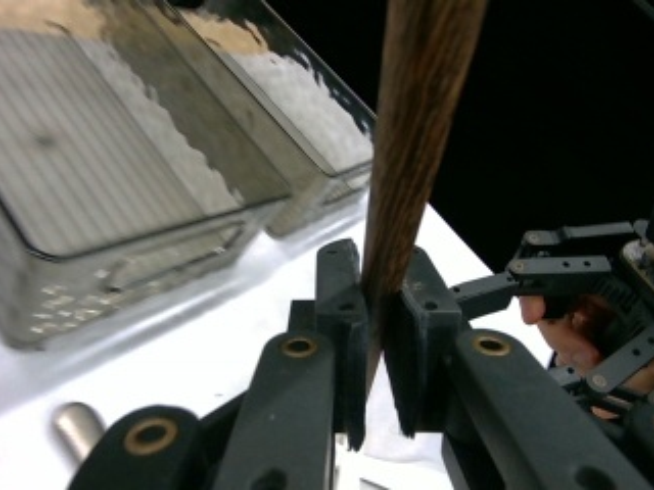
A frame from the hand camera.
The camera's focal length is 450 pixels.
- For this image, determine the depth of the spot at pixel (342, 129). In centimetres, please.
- 46.1 centimetres.
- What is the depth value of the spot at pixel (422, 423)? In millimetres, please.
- 79 millimetres.
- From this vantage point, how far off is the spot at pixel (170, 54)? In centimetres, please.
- 30.8 centimetres.
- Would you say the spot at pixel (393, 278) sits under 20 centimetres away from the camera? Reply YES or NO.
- YES.
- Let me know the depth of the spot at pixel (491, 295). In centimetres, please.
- 21.3 centimetres.
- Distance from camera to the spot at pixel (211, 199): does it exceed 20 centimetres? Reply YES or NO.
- YES.
